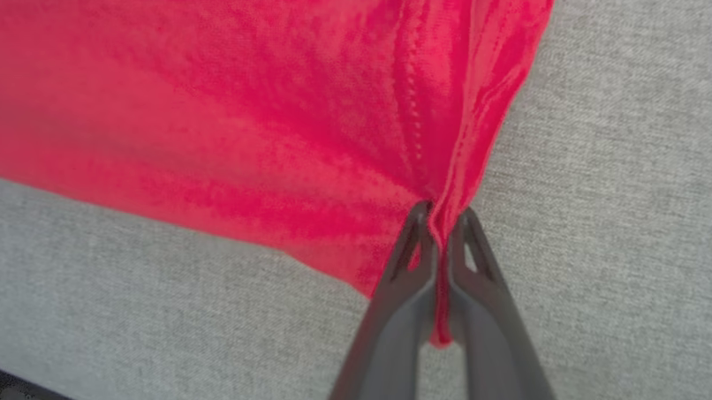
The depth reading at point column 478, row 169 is 12.5 cm.
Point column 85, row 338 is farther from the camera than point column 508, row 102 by 6.0 cm.
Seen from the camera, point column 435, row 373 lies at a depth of 13.7 cm.
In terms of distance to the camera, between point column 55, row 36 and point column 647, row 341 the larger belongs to point column 55, row 36.
